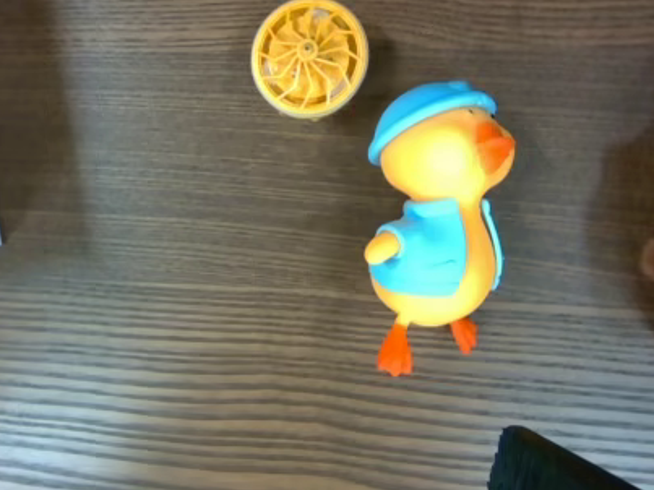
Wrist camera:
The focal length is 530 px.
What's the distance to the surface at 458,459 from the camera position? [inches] about 11.1 inches
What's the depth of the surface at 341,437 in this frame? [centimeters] about 28.2 centimeters
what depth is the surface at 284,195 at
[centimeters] about 26.6 centimeters
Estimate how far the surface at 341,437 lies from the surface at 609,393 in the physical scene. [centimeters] about 13.2 centimeters
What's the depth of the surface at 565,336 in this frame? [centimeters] about 27.5 centimeters
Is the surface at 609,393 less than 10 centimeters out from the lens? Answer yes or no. no
